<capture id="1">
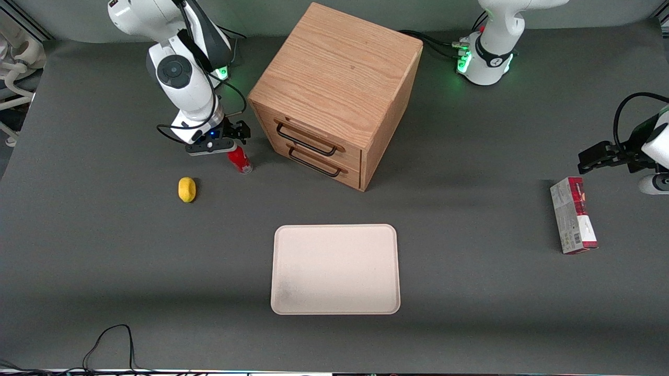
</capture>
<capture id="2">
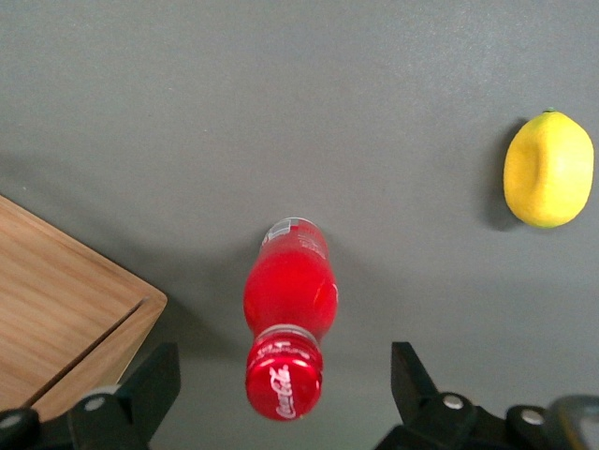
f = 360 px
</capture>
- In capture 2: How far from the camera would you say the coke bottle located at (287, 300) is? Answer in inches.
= 6
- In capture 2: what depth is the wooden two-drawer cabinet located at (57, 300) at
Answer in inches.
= 9
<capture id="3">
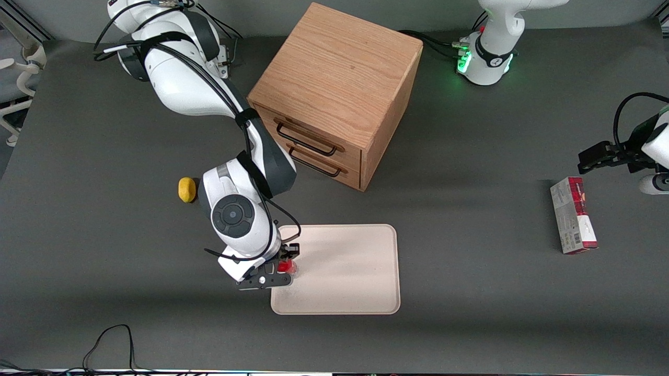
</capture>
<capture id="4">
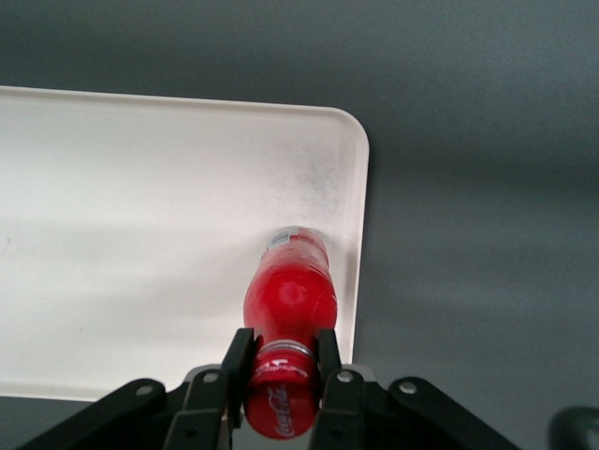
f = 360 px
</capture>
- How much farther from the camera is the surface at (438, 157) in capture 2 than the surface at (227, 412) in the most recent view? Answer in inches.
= 7
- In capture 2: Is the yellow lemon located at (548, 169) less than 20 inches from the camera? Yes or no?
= yes
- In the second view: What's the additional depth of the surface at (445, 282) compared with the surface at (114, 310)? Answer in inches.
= 3
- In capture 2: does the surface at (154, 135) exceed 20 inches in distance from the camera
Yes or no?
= no
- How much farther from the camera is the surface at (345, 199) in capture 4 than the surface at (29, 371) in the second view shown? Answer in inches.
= 5
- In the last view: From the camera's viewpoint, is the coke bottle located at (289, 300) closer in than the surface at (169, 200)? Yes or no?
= yes
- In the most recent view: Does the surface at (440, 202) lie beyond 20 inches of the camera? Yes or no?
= no
